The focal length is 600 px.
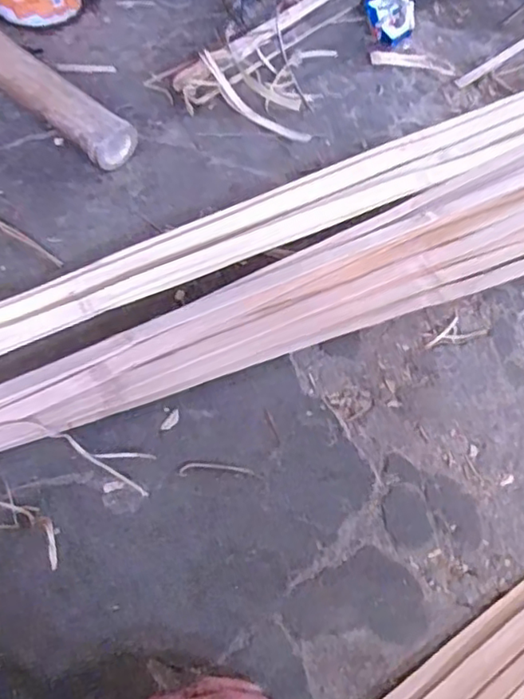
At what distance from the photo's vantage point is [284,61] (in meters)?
1.079

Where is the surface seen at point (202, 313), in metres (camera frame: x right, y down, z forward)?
(-0.071, -0.037, 0.725)

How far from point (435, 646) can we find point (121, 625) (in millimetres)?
302

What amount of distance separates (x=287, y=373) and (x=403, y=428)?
152 mm

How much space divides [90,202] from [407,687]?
72.6cm

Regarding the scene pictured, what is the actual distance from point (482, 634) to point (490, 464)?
0.193m

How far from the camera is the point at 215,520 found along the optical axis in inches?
24.11

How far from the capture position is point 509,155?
952mm

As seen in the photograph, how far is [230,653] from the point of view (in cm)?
53.5

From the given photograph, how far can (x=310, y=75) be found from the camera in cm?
107.2

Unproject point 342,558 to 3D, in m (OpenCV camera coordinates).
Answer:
(0.083, 0.219, 0.597)

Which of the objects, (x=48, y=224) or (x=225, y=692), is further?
(x=48, y=224)

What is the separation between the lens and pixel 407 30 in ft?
3.746

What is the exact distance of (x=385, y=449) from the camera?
2.220 feet

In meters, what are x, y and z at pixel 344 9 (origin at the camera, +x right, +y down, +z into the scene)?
(0.155, -0.621, 1.190)

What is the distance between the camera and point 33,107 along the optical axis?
3.057 feet

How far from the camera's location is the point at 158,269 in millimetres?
767

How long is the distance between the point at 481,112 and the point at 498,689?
0.844m

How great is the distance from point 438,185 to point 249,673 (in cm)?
70.7
